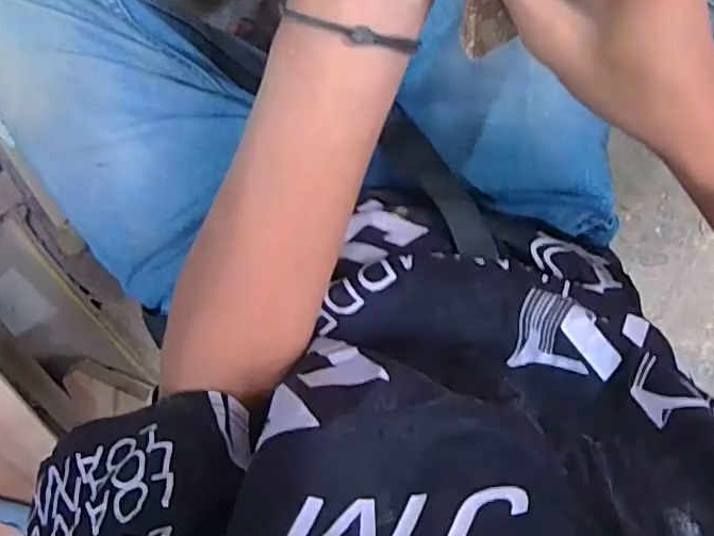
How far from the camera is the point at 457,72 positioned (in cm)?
39.2

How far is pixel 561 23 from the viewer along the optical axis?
182mm

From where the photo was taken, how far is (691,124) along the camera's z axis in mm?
195

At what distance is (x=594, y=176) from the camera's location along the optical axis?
0.42m

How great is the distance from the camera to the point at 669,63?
0.18m

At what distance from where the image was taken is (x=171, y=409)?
0.28 metres

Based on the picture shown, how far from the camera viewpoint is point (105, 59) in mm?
408

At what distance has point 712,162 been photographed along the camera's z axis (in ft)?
0.68

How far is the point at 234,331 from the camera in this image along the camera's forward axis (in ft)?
0.92
